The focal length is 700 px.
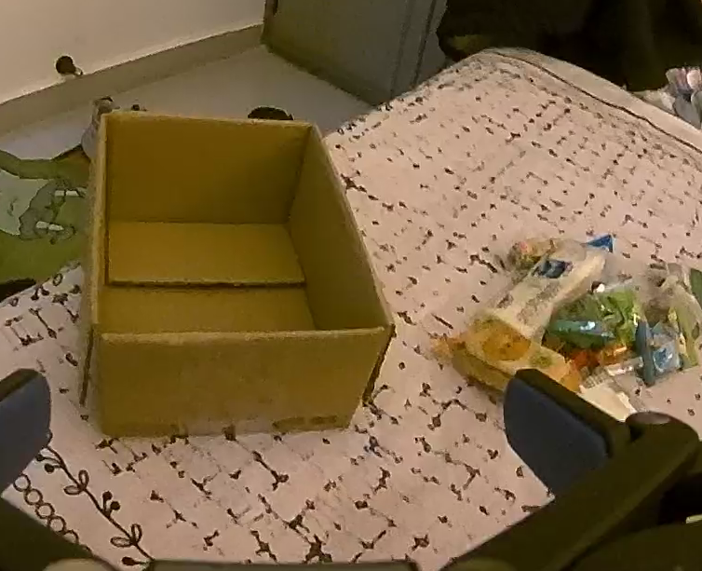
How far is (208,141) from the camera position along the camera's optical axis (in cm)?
46.0

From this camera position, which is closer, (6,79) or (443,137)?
(443,137)

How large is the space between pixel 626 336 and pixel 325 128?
1.188m

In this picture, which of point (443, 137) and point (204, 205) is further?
point (443, 137)

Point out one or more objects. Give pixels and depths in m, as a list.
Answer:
- snacks (577, 316): 0.461 m
- box (222, 278): 0.473 m

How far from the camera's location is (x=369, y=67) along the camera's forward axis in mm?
1670

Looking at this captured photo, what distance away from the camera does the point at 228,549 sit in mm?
341

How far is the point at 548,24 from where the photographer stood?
0.840 m

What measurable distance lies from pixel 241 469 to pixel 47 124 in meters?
1.218

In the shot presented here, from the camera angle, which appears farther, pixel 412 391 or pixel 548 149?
pixel 548 149

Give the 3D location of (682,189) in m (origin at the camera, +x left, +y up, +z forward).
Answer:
(-0.361, 0.094, 0.684)

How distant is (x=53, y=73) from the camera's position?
134.9 cm

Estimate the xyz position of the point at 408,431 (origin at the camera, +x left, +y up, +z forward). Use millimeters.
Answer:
(-36, -90, 419)

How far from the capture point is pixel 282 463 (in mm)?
388

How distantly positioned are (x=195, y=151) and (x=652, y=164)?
1.664 ft

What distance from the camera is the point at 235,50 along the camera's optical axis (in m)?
1.751

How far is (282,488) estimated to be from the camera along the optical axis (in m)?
0.376

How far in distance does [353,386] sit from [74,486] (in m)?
0.162
